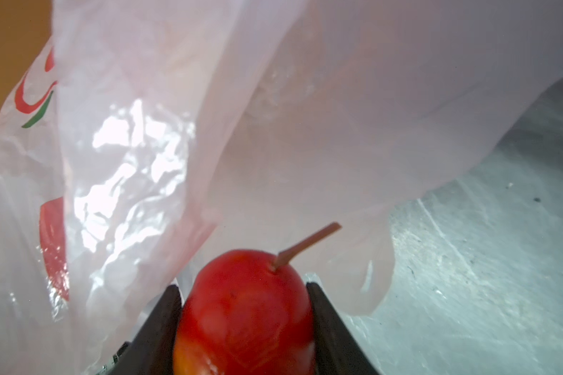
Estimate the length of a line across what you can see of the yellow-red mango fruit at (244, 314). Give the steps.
True size ≈ 4.0 cm
Edge pixels: (182, 314), (312, 314)
Size in pixels = 312 − 182 = 130 px
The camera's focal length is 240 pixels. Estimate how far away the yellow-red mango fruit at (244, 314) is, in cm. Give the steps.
Depth = focal length × true size / size in pixels = 240 × 4.0 / 130 = 7.4 cm
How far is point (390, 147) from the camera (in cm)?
15.0
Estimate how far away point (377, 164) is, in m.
0.159
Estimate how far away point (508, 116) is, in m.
0.110
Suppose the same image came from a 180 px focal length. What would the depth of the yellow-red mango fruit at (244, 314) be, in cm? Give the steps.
Depth = focal length × true size / size in pixels = 180 × 4.0 / 130 = 5.5 cm
